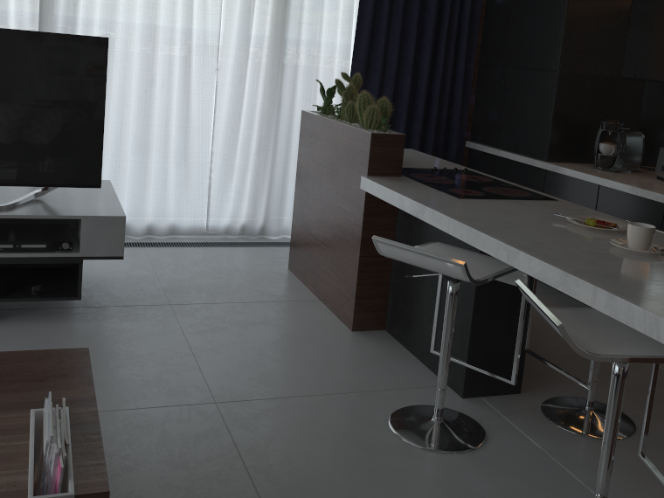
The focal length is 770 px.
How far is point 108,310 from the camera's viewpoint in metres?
3.74

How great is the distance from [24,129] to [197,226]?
188 cm

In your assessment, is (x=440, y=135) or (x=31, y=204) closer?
(x=31, y=204)

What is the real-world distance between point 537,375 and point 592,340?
1.45 m

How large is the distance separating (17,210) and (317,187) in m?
1.56

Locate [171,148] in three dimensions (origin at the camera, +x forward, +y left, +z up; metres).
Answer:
(5.01, 1.05, 0.65)

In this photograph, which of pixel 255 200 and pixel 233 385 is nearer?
pixel 233 385

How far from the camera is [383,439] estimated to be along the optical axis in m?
2.79

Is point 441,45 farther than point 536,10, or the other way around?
point 441,45

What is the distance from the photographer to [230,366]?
326 centimetres

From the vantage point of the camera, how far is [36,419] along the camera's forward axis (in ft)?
6.67

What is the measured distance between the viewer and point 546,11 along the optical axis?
4.72 metres

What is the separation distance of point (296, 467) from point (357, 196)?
150 cm

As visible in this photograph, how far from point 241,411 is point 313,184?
5.56 feet

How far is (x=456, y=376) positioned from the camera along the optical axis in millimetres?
3214

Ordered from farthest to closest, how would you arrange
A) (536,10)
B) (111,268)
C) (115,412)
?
(536,10), (111,268), (115,412)

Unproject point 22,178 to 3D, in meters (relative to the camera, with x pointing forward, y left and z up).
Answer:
(3.47, 1.40, 0.32)

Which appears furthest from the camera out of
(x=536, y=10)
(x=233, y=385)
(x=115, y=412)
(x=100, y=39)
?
(x=536, y=10)

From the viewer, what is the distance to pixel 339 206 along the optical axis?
3918 millimetres

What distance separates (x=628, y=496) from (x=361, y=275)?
154 cm

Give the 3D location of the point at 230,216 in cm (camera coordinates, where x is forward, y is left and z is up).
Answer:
(527, 69, 22)

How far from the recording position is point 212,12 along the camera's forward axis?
15.9ft

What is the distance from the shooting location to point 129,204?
16.4ft
